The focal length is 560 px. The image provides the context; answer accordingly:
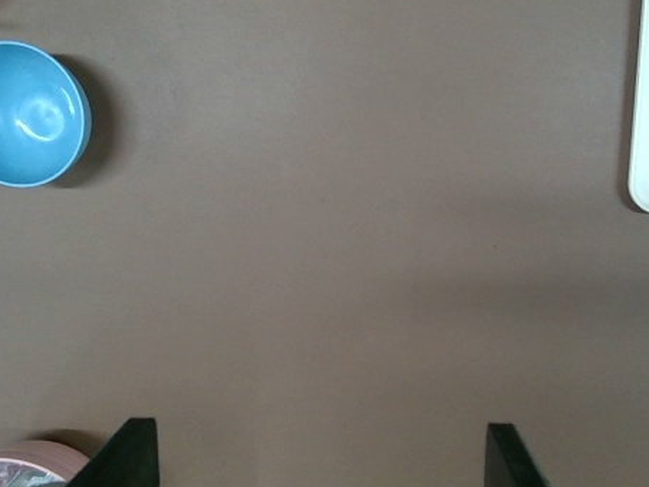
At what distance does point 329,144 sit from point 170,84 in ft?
0.568

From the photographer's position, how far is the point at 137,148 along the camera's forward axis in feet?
1.934

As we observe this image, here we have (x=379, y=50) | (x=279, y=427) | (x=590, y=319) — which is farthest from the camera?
(x=279, y=427)

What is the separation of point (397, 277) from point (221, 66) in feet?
0.932

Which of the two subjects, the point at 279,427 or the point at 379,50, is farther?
the point at 279,427

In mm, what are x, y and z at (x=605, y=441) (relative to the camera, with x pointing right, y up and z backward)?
(323, -228, -619)

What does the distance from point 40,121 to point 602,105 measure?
1.877 ft

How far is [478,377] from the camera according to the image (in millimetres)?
614

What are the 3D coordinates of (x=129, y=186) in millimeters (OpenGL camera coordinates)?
(-204, 60, -597)

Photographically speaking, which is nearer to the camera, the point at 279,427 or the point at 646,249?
the point at 646,249

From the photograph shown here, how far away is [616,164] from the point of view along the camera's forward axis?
0.562 metres

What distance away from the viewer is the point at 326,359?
621 mm

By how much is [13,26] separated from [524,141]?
53.1 centimetres

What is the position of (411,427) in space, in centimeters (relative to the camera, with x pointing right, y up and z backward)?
(10.0, -21.0, -63.0)

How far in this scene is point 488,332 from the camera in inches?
23.77

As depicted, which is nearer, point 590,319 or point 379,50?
point 379,50

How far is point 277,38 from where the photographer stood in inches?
22.04

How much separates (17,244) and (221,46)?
0.307 m

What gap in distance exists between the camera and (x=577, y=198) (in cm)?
57.1

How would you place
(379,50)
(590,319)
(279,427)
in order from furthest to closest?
(279,427), (590,319), (379,50)

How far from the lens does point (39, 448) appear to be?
620 millimetres

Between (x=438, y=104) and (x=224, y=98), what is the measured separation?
0.717 feet

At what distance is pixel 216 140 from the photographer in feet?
1.912
